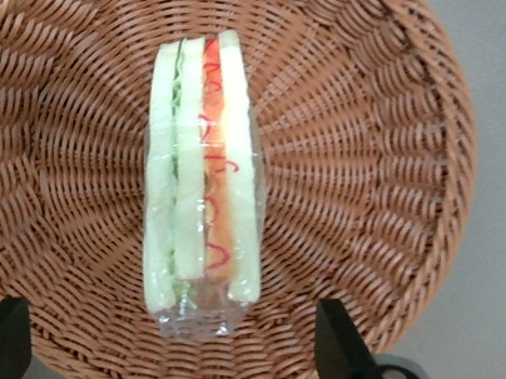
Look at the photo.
The distance separating the basket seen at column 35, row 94 from the fingertips is 18.6 cm.
